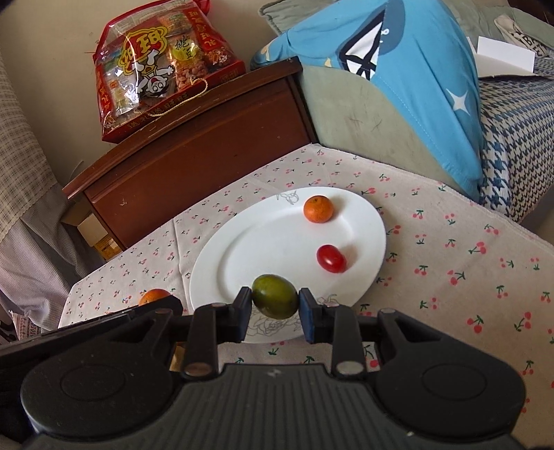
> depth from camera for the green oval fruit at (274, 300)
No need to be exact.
Approximately 14cm.
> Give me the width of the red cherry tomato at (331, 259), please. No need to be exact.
Looks like 2cm.
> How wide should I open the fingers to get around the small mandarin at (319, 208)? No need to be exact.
Roughly 3cm.
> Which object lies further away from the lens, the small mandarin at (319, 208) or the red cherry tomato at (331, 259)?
The small mandarin is deeper.
